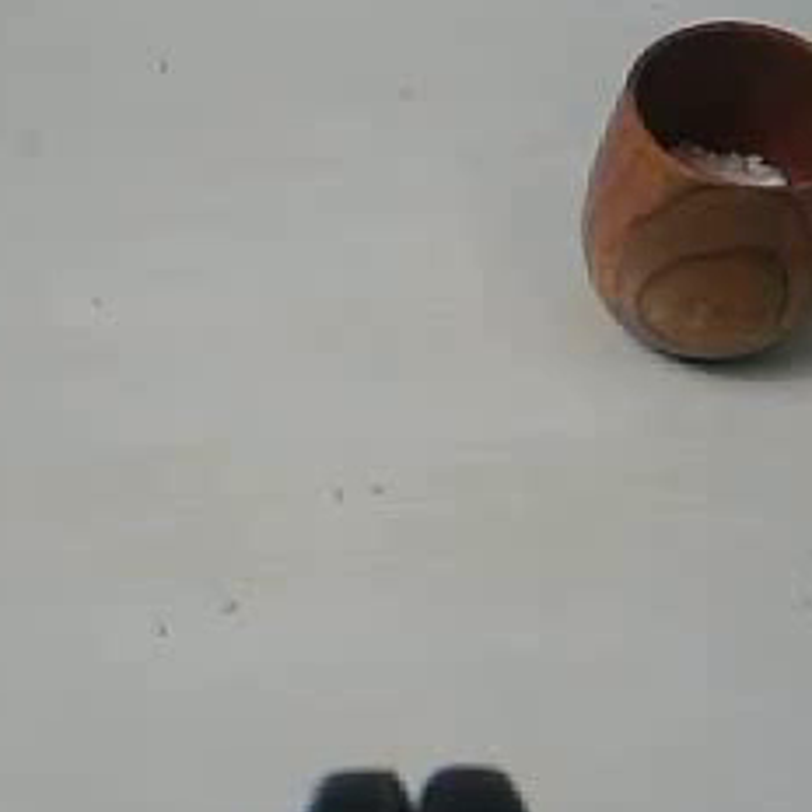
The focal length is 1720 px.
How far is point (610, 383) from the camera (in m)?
0.499
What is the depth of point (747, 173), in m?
0.510
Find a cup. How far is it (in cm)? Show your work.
Location: (715, 257)
Edges: (683, 354), (765, 24)
Span in the image = sqrt((765 - 683)**2 + (354 - 24)**2) = 340 px
Actual span ~ 9.4 cm
Distance = focal length * actual span / span in the image = 1720 * 9.4 / 340 = 47.6 cm
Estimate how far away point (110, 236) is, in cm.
52.1
